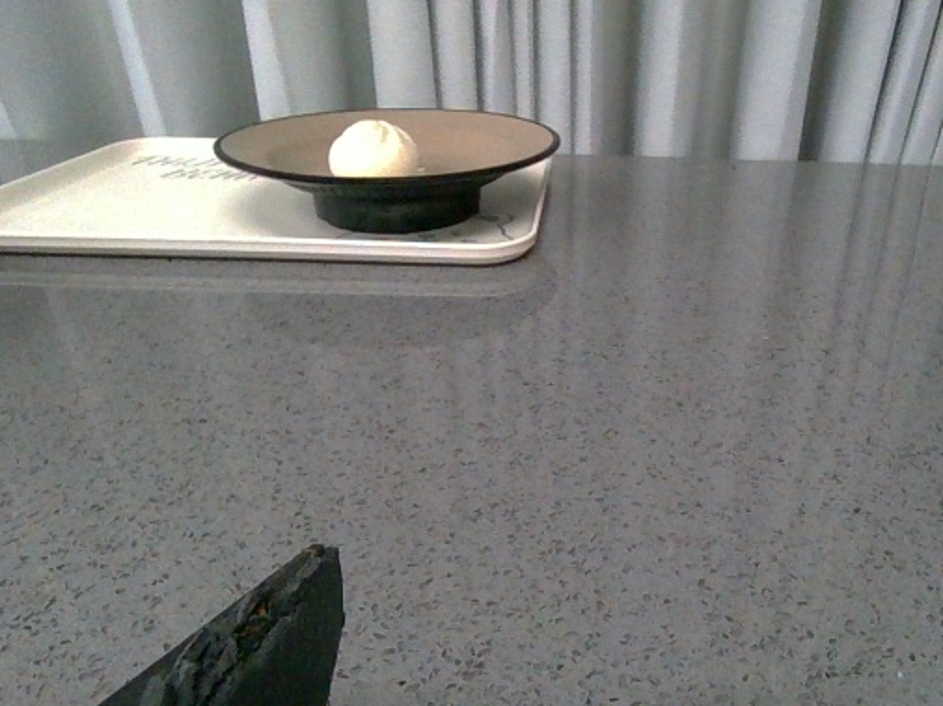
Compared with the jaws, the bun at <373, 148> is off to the left.
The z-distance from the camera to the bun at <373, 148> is 46 cm.
